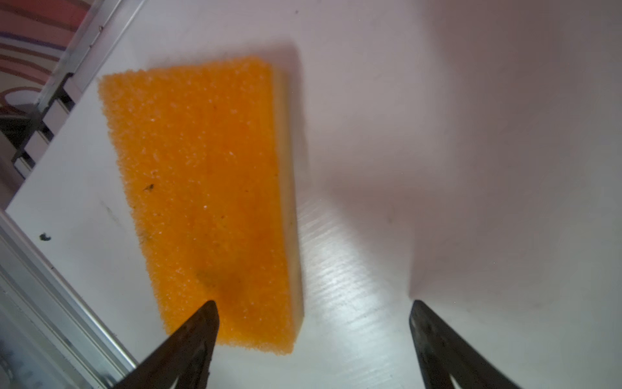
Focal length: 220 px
<question>From the wrist camera view, how far is the orange sponge from the fingertips? Tell me briefly.</question>
<answer>Looks like 8.6cm.</answer>
